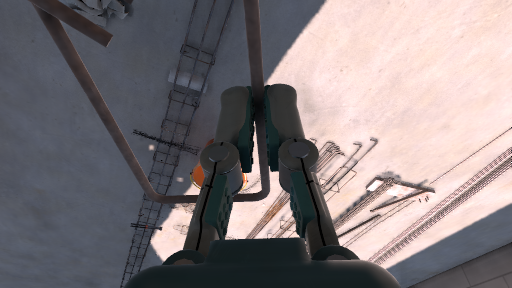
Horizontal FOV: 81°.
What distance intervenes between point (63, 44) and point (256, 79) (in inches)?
2.72

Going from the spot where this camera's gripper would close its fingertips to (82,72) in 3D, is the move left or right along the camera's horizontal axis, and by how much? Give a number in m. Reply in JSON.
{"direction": "left", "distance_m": 0.067}

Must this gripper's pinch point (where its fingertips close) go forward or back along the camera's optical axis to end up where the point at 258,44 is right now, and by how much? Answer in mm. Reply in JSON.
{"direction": "back", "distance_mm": 18}

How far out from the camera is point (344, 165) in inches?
69.06

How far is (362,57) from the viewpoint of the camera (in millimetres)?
1257

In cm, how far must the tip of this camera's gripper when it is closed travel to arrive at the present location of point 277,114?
1.4

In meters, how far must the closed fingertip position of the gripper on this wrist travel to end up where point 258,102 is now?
0.006

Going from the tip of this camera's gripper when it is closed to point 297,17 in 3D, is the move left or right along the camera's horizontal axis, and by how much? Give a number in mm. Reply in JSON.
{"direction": "right", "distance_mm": 156}

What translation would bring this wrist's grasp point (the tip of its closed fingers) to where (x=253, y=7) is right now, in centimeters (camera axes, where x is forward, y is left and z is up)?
(-2.7, 0.2, 3.1)

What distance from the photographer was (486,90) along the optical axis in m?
1.376

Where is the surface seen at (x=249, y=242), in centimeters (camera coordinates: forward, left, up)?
(6.6, 0.1, -2.2)

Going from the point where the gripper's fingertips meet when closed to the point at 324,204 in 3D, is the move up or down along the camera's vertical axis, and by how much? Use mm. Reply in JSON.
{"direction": "down", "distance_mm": 28}

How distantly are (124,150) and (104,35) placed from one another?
0.205ft

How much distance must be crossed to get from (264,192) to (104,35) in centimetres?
11.0

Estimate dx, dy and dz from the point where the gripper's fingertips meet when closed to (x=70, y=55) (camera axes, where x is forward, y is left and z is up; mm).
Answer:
(-11, 69, 21)

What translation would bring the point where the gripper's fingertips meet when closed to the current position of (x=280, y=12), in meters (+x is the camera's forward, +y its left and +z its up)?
(1.003, -0.091, 0.483)

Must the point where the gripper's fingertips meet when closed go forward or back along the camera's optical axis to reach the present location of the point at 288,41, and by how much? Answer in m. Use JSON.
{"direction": "forward", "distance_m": 1.086}

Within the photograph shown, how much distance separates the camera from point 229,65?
128.7 cm

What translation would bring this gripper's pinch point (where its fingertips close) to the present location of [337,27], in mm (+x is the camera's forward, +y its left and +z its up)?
(1043, -316, 442)

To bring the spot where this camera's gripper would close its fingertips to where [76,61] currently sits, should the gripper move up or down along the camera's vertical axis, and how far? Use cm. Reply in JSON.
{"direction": "up", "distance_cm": 2.0}
